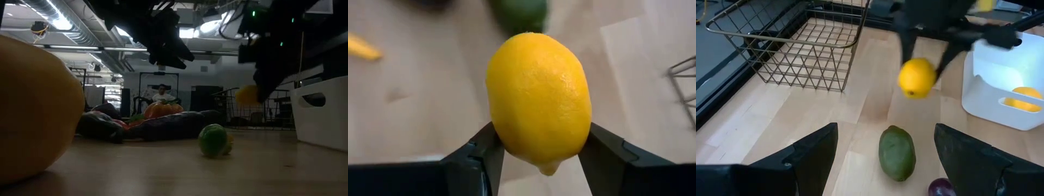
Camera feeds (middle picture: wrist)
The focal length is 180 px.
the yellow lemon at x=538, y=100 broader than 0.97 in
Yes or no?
yes
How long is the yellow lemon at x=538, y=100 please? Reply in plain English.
Around 2.7 in long.
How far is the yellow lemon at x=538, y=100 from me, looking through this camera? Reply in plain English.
It's about 2.8 in away.
